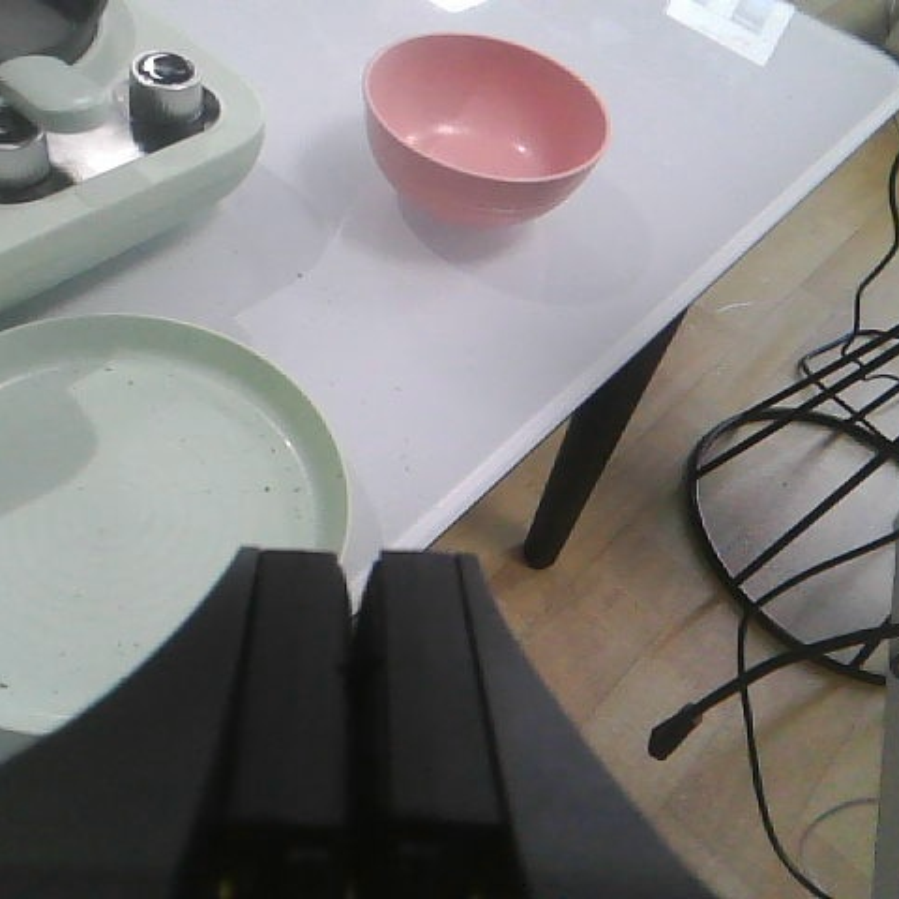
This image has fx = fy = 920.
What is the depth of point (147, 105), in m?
0.425
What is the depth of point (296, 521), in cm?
37.4
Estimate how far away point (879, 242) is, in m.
1.990
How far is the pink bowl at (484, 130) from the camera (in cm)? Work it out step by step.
True size: about 13.3 cm
Edges: (368, 129), (607, 129)
Size in the image = 607 - 368 = 239 px
Depth = focal length * true size / size in the image = 920 * 13.3 / 239 = 51.2 cm
